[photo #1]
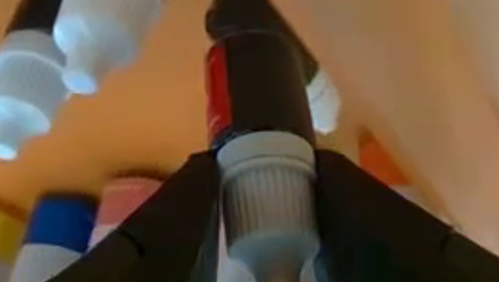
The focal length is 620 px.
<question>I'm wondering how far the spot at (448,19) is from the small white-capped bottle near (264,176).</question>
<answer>Around 0.08 m.</answer>
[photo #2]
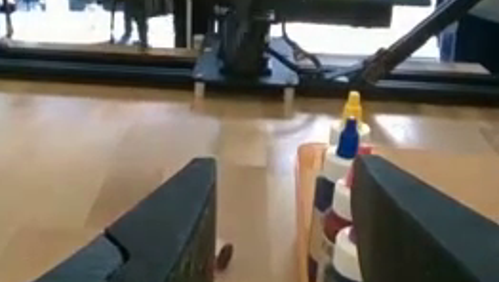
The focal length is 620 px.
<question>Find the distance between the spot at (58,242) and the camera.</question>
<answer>Around 0.45 m.</answer>
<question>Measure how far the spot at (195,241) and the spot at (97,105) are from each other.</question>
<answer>Around 0.63 m.</answer>
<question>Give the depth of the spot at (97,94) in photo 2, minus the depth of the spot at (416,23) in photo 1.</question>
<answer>0.58 m.</answer>
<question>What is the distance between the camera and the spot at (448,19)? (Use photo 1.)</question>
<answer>Around 0.15 m.</answer>
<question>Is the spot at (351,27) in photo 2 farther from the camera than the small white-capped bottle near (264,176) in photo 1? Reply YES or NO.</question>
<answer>YES.</answer>
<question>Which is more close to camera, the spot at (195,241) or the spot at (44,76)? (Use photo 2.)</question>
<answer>The spot at (195,241).</answer>
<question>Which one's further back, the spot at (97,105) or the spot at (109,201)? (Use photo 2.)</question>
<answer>The spot at (97,105).</answer>
